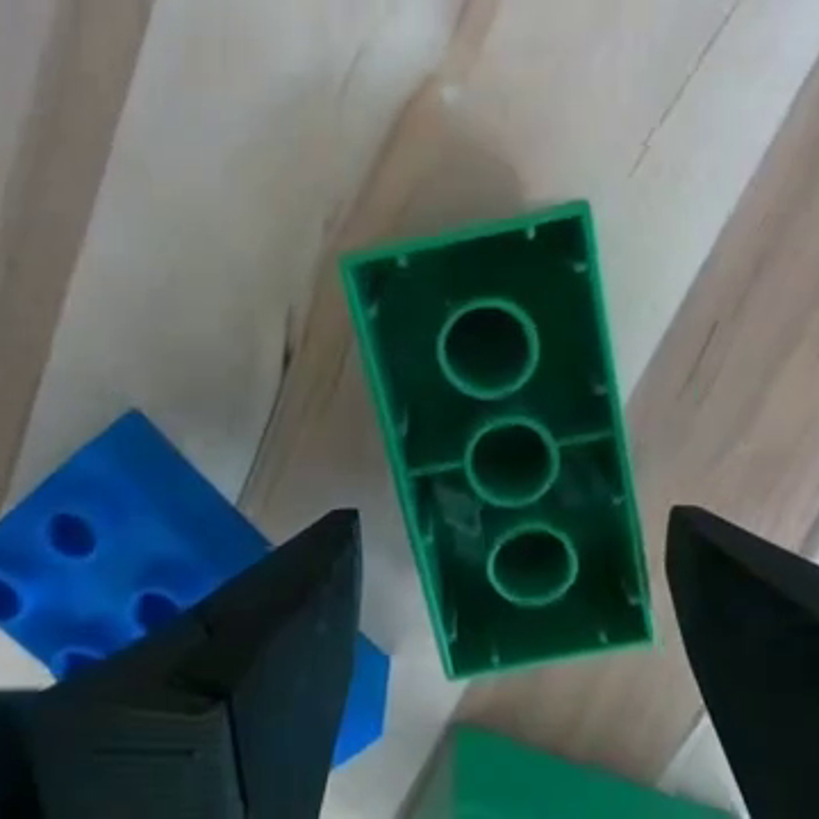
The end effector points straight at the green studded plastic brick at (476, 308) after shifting 8 millimeters to the left and 35 millimeters up.
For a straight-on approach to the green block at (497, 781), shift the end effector 3 millimeters to the left and 54 millimeters down.
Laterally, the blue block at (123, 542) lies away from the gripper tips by 58 millimeters to the left.
